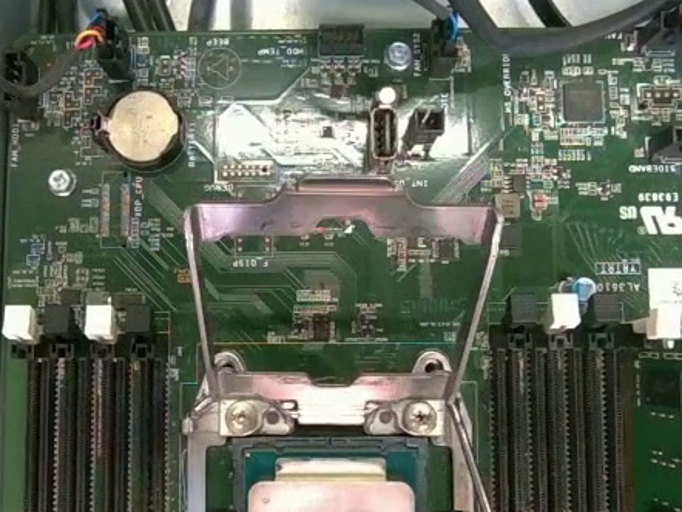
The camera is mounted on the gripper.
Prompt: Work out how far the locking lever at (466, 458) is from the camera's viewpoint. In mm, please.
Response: 161 millimeters

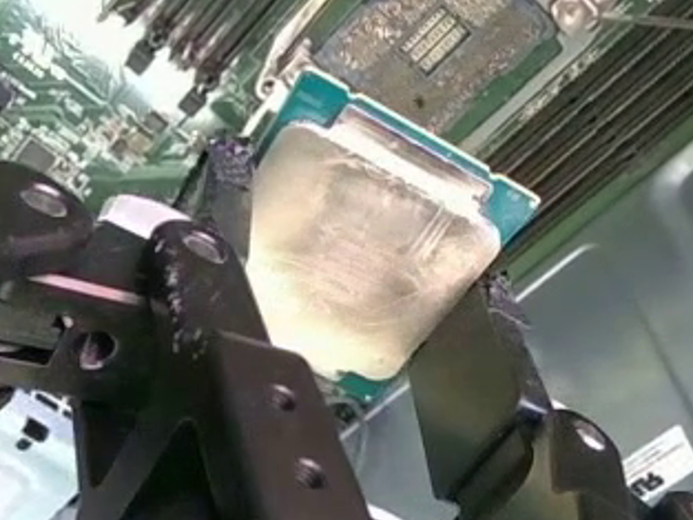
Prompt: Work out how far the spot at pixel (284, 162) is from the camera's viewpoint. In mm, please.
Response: 137 millimeters

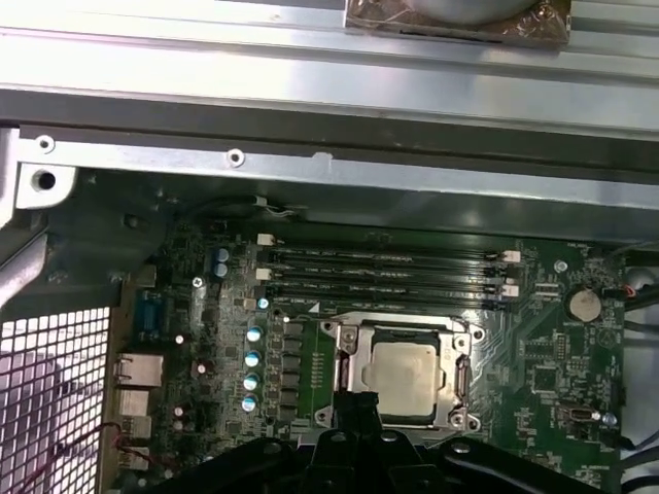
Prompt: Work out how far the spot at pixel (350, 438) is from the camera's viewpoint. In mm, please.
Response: 113 millimeters

